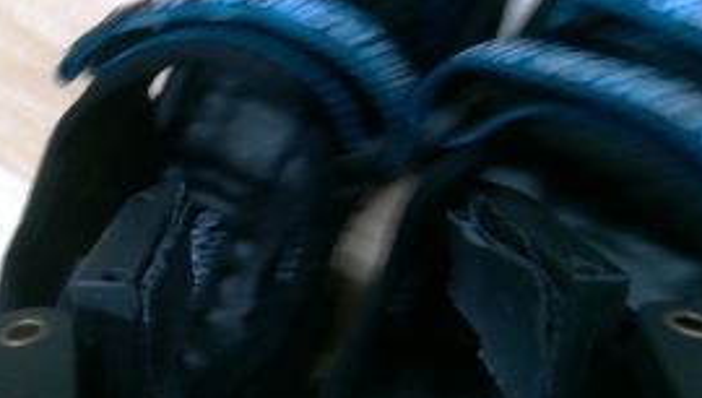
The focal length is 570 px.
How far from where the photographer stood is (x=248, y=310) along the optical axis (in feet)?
0.440

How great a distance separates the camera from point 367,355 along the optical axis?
0.407 feet

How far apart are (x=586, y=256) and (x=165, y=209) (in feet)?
0.198

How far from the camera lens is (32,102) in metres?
0.187

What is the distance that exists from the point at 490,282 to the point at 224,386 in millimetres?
70

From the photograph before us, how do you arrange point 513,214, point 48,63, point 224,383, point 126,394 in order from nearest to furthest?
point 126,394 < point 513,214 < point 224,383 < point 48,63

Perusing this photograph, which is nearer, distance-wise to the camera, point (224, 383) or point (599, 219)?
point (599, 219)

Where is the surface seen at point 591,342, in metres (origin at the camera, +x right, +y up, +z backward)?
(0.029, -0.017, -0.074)

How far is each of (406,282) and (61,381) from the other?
0.063m

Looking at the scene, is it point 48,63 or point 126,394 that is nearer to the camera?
point 126,394

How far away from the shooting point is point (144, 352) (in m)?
0.068

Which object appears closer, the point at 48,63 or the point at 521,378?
the point at 521,378

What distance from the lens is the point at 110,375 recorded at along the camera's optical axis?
0.068 meters

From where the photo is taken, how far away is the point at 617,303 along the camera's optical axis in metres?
0.072

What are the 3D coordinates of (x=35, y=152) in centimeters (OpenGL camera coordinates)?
(-10.9, 1.6, -18.3)

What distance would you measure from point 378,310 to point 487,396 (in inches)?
0.96

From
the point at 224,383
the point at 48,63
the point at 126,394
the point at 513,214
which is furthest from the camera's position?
the point at 48,63

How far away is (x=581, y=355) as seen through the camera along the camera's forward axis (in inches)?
2.93

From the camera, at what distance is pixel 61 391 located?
2.12 inches

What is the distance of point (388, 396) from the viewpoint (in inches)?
5.09

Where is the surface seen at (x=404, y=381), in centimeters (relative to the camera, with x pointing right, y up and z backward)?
(1.1, -3.8, -12.1)

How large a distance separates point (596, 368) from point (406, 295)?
37 mm

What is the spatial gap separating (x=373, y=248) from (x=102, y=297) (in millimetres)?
105
